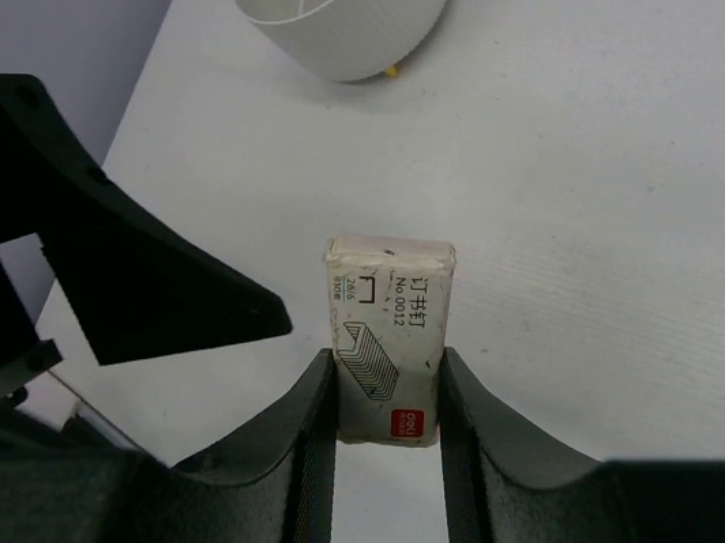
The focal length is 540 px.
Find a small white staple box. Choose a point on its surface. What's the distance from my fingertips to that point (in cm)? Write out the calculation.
Where the fingertips would meet: at (390, 350), depth: about 14.9 cm
Small white staple box: at (389, 283), depth: about 12.5 cm
Ahead = object depth - fingertip depth = 12.5 - 14.9 = -2.4 cm
Right of the fingertips: about 0.0 cm
Down from the fingertips: about -1.8 cm
Total distance = sqrt(ahead^2 + right^2 + down^2) = sqrt((-2.4)^2 + 0.0^2 + (-1.8)^2) = 3.0 cm
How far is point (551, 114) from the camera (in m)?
0.342
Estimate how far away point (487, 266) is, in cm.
34.0
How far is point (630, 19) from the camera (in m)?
0.330
